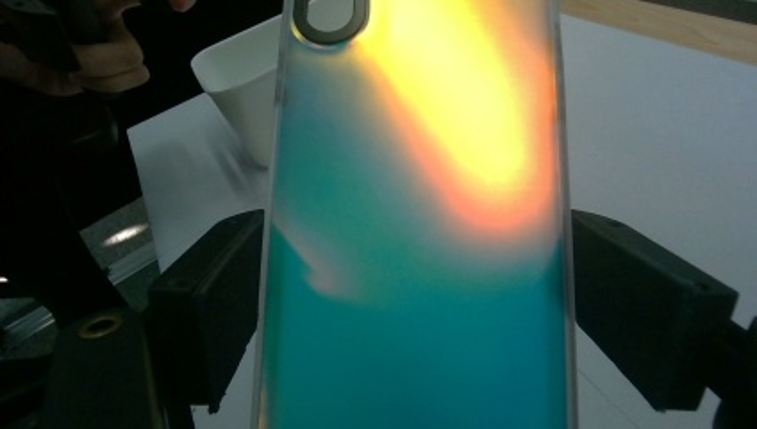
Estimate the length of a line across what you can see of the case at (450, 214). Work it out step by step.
True size: about 6.3 cm
Opposite edges: (268, 214), (570, 214)
Size in pixels = 570 - 268 = 302 px
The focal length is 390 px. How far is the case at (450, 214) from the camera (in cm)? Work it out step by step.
Distance from the camera = focal length * true size / size in pixels = 390 * 6.3 / 302 = 8.1 cm
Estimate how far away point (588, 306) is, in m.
0.081
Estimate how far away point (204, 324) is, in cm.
6.1
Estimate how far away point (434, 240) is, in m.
0.078
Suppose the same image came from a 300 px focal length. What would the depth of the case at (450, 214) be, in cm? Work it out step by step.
Distance from the camera = focal length * true size / size in pixels = 300 * 6.3 / 302 = 6.3 cm
